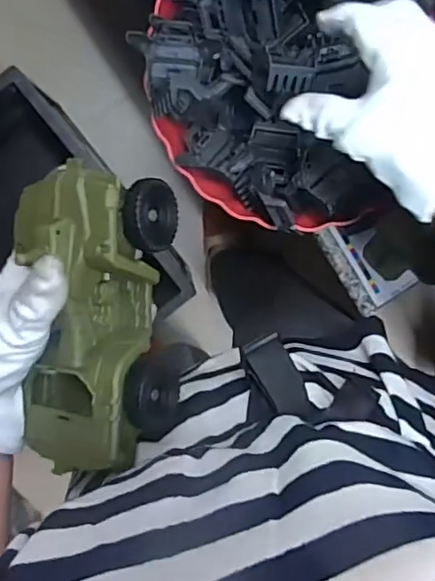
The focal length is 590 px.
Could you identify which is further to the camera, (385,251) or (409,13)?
(385,251)

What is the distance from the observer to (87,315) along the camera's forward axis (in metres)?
0.360

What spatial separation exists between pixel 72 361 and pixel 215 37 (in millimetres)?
260

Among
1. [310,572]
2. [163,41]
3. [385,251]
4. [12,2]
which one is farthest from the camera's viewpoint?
[12,2]

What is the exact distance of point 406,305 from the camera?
1.821ft

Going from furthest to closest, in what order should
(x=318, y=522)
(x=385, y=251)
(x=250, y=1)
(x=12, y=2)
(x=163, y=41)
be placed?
1. (x=12, y=2)
2. (x=385, y=251)
3. (x=163, y=41)
4. (x=250, y=1)
5. (x=318, y=522)

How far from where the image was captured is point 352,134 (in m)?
0.347

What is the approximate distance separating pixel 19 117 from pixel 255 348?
35.10 inches

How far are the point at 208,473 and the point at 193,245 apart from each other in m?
1.022

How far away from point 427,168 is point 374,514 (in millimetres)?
195

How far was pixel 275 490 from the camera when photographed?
0.273 meters

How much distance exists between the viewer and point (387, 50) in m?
0.332

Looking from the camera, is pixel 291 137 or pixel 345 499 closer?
pixel 345 499

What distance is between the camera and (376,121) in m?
0.335

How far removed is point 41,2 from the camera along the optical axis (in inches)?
46.77

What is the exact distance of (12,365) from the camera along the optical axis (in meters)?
0.351

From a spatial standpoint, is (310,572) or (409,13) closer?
(310,572)

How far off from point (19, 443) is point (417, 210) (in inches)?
11.09

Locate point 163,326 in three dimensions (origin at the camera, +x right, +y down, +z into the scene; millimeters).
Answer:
(-105, 70, 1152)

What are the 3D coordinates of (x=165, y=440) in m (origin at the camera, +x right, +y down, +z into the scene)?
(-0.035, 0.102, 0.404)

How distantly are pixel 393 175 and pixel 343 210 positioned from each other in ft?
0.469

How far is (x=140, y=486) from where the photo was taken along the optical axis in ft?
0.999

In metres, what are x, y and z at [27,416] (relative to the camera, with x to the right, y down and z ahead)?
(-0.119, 0.079, 0.372)
